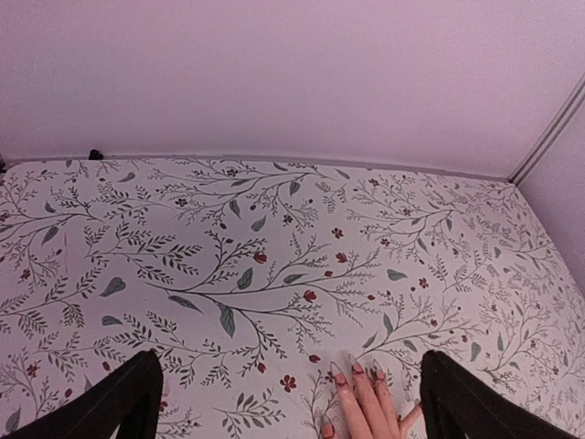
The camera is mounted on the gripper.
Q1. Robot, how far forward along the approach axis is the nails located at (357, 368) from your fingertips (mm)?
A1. That'd be 131 millimetres.

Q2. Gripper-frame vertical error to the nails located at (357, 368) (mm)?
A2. You'd move 177 millimetres down.

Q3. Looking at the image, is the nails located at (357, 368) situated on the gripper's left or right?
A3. For the nails located at (357, 368), it's right.

